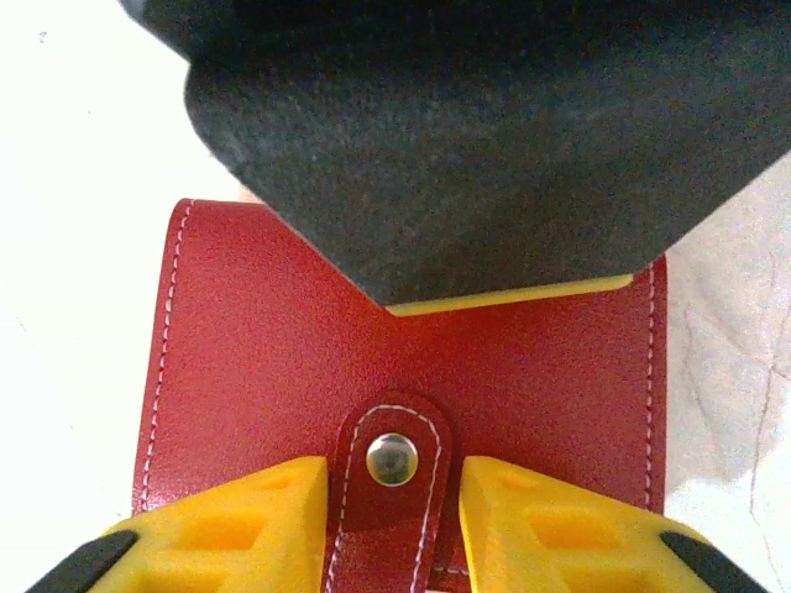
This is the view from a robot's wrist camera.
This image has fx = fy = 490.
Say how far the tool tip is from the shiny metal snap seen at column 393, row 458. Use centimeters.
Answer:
0.5cm
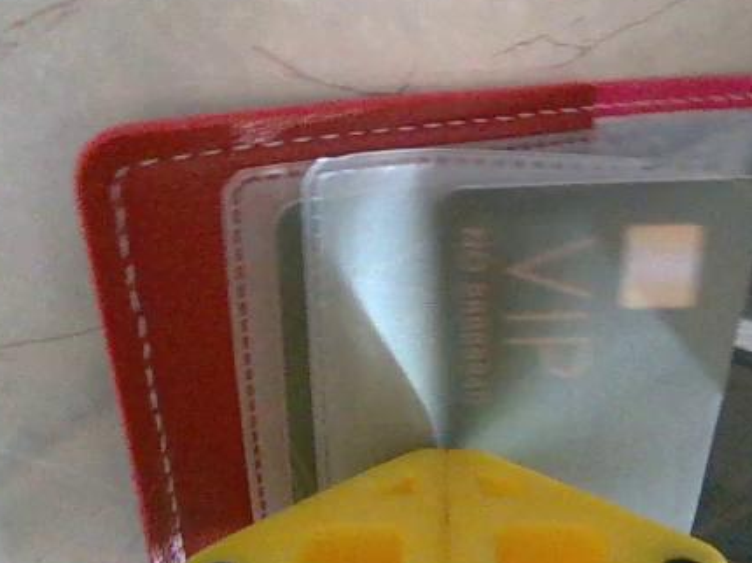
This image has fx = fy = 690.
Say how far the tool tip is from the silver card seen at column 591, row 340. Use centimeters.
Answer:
2.8cm
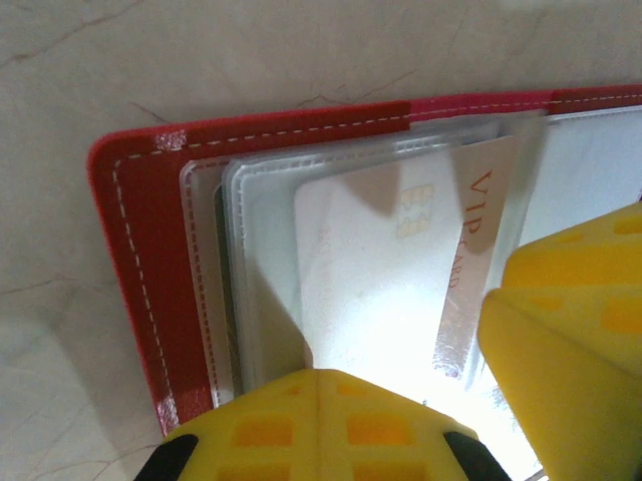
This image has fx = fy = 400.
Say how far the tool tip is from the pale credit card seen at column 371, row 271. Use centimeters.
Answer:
3.3cm
